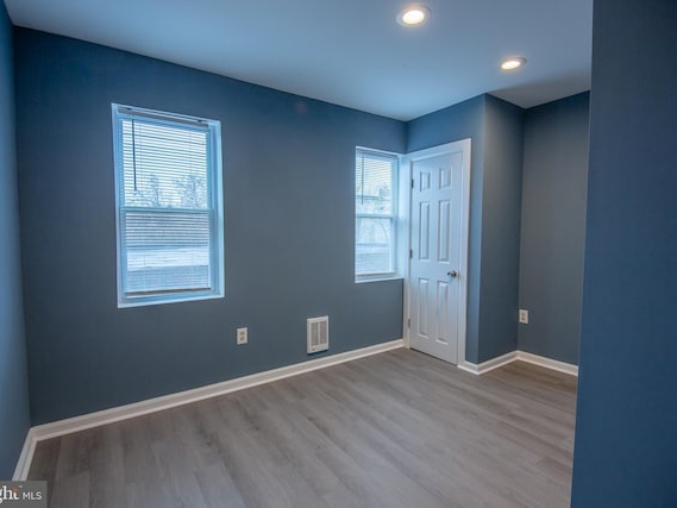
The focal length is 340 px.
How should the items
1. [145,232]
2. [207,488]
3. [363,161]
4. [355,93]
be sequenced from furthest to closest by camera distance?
[363,161] > [355,93] > [145,232] > [207,488]

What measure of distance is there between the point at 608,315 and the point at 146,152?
2.82 metres

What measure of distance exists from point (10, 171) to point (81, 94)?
0.68 metres

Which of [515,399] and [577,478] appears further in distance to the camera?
[515,399]

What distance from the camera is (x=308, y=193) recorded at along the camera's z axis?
3.22 meters

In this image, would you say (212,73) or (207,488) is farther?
(212,73)

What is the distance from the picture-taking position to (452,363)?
3.39 m

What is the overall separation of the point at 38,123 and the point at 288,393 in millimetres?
2522

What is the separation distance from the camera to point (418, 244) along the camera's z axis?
12.2 feet

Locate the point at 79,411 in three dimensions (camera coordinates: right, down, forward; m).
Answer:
(-1.72, 1.04, 2.29)

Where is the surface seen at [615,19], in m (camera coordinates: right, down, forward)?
(0.77, -0.65, 0.93)

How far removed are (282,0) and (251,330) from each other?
7.70 ft

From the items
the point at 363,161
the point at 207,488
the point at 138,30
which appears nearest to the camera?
the point at 207,488

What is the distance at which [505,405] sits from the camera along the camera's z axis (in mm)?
2607

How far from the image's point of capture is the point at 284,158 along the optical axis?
3.06 metres

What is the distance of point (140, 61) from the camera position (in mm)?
2432

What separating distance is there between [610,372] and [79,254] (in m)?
2.82

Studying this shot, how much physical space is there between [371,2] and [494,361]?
315cm

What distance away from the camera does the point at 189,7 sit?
1.89 metres

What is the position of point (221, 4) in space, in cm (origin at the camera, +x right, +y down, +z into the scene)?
(-63, -135, 186)

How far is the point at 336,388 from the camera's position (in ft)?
9.55

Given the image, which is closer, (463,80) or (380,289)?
(463,80)

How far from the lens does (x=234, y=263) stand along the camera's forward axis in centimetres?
285
